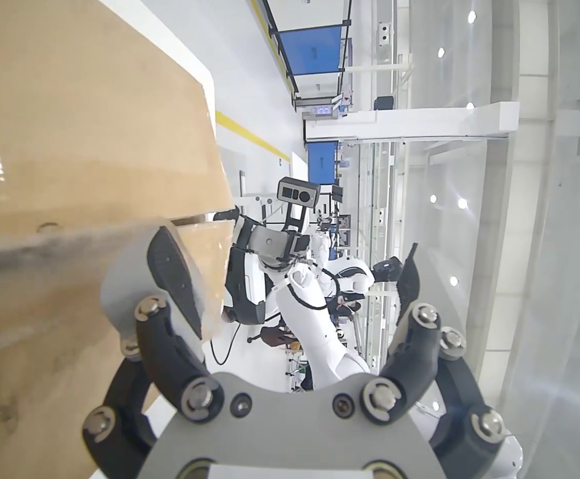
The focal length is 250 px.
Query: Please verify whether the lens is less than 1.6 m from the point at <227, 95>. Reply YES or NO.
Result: NO
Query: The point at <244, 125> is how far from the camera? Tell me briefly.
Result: The range from the camera to the point at <244, 125> is 2.56 m.
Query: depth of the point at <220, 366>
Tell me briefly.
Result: The point at <220, 366> has a depth from the camera of 2.04 m.
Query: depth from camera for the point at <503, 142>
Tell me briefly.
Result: The point at <503, 142> sits 5.91 m from the camera.
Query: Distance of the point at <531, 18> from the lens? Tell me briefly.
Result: The distance between the lens and the point at <531, 18> is 4.73 m.
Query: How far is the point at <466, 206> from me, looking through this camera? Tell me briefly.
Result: In camera coordinates, the point at <466, 206> has a depth of 7.04 m.
